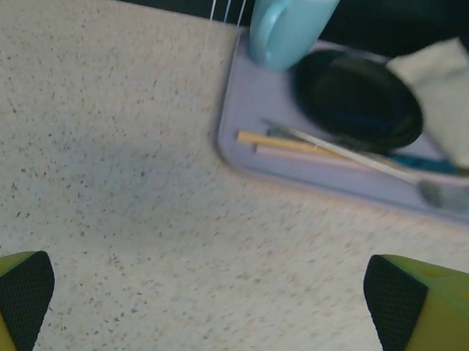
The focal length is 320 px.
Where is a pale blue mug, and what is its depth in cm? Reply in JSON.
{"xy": [292, 11], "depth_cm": 31.0}
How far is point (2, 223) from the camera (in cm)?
24.3
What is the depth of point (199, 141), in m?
0.315
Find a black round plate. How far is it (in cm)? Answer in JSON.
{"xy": [348, 94], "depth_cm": 36.7}
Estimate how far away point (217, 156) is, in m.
0.308
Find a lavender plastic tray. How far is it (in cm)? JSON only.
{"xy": [257, 93], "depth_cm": 35.6}
